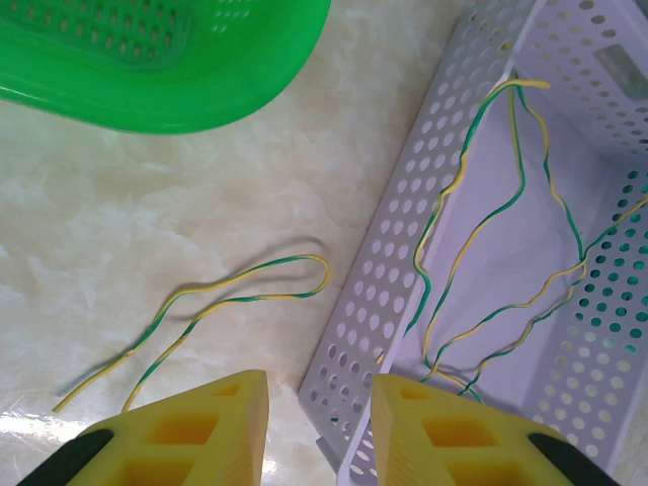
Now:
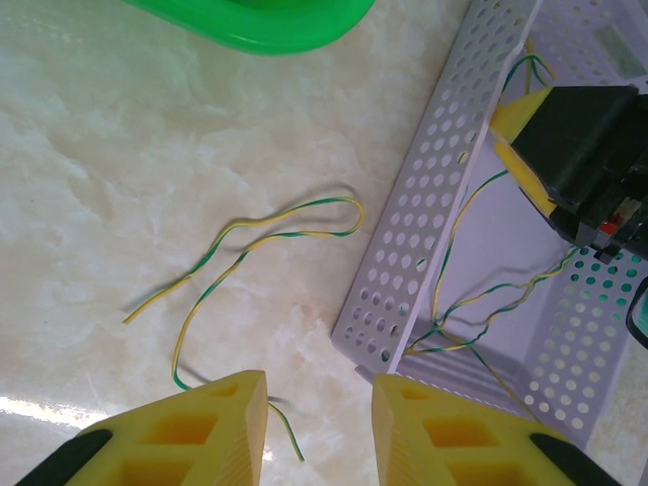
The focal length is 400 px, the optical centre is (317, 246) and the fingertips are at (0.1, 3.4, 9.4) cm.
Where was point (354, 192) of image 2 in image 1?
[322, 245]
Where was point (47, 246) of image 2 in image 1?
out of view
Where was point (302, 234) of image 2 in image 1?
[259, 298]
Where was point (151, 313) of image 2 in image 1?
[89, 394]
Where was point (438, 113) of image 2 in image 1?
[418, 148]
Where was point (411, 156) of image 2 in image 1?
[386, 198]
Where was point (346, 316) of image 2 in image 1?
[312, 376]
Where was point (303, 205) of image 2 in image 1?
[261, 265]
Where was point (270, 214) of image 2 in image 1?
[224, 276]
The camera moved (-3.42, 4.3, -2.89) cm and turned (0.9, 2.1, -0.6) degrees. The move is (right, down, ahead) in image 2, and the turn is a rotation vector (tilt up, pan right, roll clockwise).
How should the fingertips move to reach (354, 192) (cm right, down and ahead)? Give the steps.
In image 1: (322, 245)
Lens distortion: small
With the camera's turn undone = (322, 245) rotated by (-0.9, -2.1, 0.6) degrees = (307, 251)
Disparity in y = 251 - 192 = 59 px
Pixels from centre = 251 - 246 = 5 px
Depth = (focal length × move down - pixels from centre × move ahead) / disparity = (400 × 4.3 - 5 × (-2.89)) / 59 = (1720 - (-14.45)) / 59 = 1734.45 / 59 = 29.4 cm
Right of the camera = (x - centre x) × depth / focal length = (354 - 317) × 29.4 / 400 = 2.7 cm
Down from the camera = (y - centre y) × depth / focal length = (192 - 246) × 29.4 / 400 = -4.0 cm
Offset = (right, down, depth) - fingertips = (2.7, -4.0, 29.4) - (0.1, 3.4, 9.4) = (2.6, -7.4, 20.0) cm
Between the fingers? no
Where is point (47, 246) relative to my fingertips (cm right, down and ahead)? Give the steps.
In image 1: out of view, so can't triangulate
Depth ≈ 21.3 cm
Right of the camera ≈ -14.6 cm
Down from the camera ≈ 0.0 cm
Offset = (right, down, depth) - fingertips = (-14.6, 0.0, 21.3) - (0.1, 3.4, 9.4) = (-14.7, -3.4, 11.9) cm
Between the fingers? no
